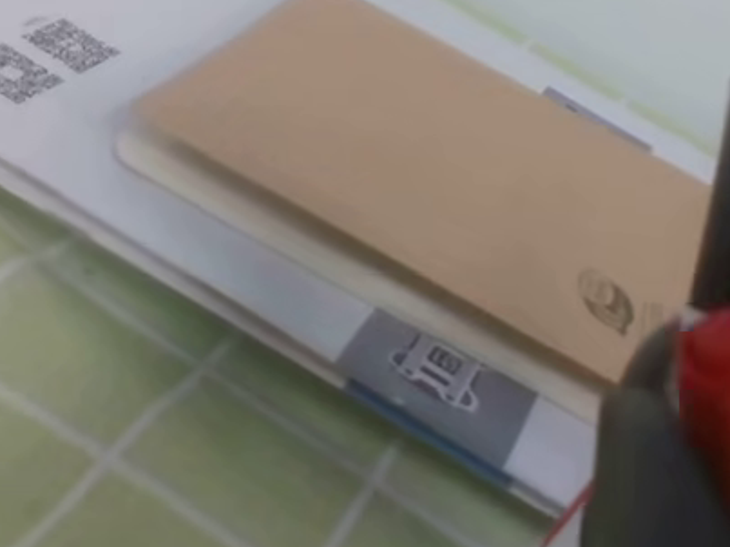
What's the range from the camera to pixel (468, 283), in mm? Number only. 267
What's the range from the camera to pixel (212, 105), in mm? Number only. 290
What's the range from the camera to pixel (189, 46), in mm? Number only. 324
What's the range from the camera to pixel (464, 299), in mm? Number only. 262
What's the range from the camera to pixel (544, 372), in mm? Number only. 263
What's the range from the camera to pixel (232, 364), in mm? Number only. 260
